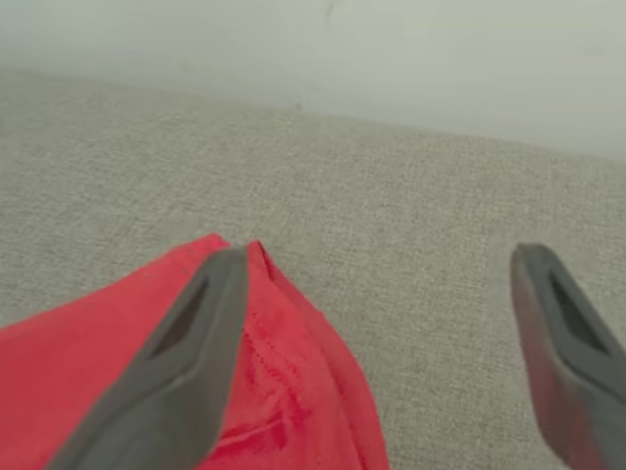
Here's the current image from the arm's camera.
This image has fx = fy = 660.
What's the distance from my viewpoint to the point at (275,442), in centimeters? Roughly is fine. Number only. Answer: 17
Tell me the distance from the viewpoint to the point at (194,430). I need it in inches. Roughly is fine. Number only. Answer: 3
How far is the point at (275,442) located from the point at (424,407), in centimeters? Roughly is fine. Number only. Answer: 5
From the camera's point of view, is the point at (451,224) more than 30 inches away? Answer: No
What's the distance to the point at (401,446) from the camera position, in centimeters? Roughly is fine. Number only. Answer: 19
